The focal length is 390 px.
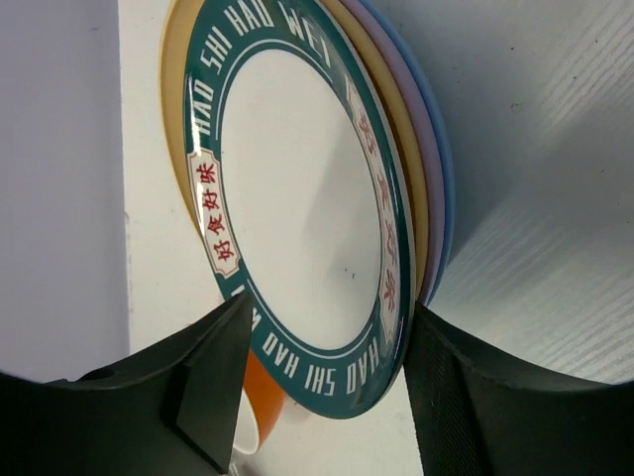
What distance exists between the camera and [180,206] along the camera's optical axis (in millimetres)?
382

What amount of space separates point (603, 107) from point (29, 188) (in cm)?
50.8

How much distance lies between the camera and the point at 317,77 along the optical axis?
6.50 inches

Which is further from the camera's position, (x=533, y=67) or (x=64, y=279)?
(x=64, y=279)

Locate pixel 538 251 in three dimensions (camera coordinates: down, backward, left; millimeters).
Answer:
(3, -155, -85)

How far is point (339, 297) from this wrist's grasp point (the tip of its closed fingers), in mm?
56

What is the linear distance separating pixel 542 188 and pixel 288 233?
0.13m

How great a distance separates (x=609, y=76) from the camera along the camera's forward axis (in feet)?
0.40

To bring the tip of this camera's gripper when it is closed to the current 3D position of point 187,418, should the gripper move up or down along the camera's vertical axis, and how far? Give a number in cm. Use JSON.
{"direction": "down", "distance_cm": 2.0}

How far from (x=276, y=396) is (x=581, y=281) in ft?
0.72

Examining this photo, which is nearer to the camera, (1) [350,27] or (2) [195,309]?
(1) [350,27]

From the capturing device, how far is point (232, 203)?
0.819 ft

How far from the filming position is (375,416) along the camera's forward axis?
26.9 centimetres

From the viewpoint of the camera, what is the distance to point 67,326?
2.086 feet

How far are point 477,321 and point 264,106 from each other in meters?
0.15

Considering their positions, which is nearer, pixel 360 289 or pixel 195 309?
pixel 360 289

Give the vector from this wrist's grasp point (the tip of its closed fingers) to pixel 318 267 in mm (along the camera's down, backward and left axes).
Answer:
(-5, -65, 2)

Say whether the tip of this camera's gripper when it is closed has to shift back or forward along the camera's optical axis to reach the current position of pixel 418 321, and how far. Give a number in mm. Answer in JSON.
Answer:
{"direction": "back", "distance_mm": 33}

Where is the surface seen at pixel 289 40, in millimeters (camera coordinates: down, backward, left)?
(-84, -160, 15)

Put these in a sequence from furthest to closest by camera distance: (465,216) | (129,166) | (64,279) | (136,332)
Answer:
(136,332) → (64,279) → (129,166) → (465,216)

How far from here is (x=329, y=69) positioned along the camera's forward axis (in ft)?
0.46

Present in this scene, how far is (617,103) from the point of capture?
12.2 cm

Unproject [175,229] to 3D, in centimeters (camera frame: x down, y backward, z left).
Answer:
(-1.6, -41.0, 15.7)

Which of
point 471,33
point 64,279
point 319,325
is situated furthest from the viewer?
point 64,279

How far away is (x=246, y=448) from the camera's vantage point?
331mm

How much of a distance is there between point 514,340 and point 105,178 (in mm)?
478

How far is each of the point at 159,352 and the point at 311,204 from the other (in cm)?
12.8
